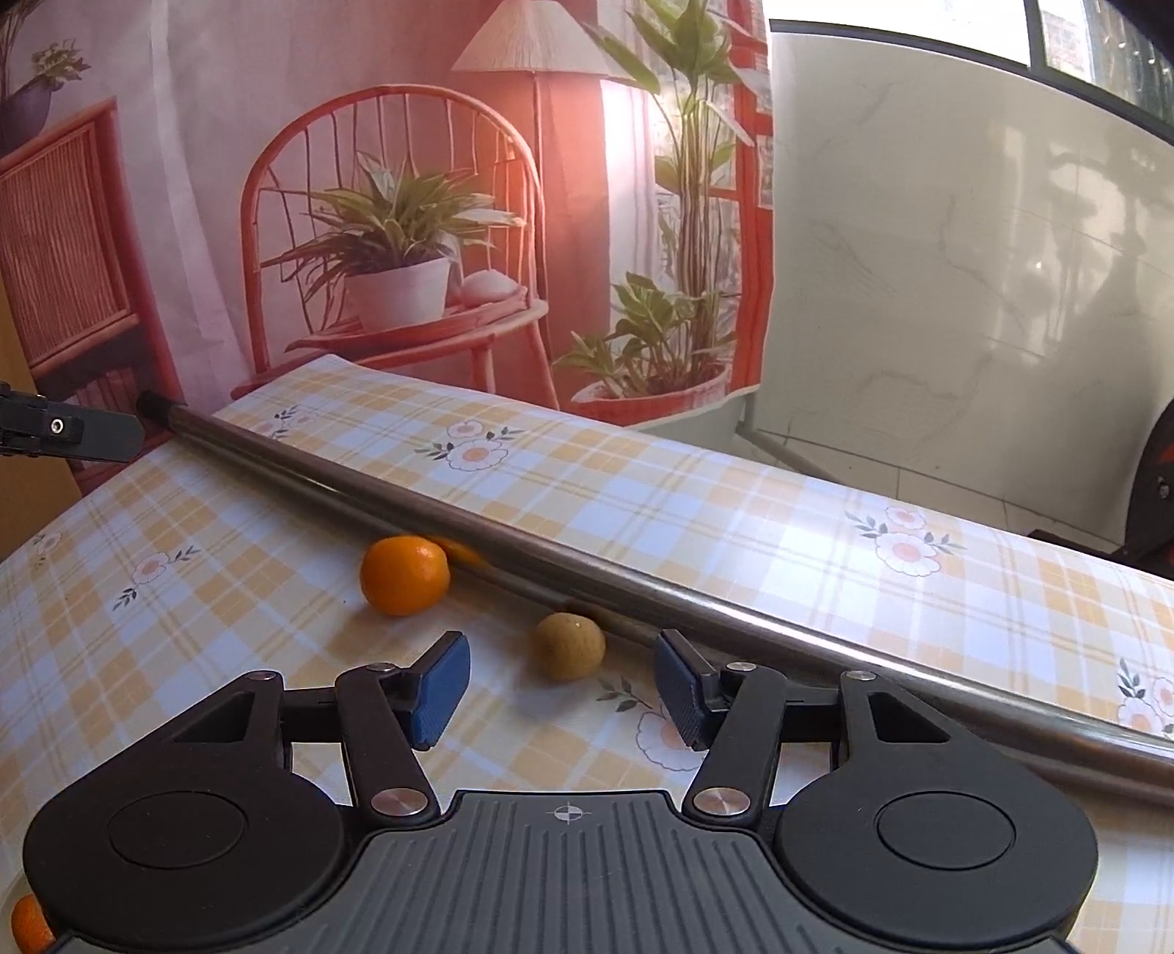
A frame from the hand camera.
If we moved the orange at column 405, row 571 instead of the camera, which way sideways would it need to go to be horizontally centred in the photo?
right
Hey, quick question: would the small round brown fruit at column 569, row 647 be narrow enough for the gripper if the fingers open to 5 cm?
yes
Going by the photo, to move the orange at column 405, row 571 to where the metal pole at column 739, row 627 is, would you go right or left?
right
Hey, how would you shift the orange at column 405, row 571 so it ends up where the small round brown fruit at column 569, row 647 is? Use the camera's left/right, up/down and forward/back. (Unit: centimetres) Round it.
right: 7 cm, down: 2 cm, back: 3 cm
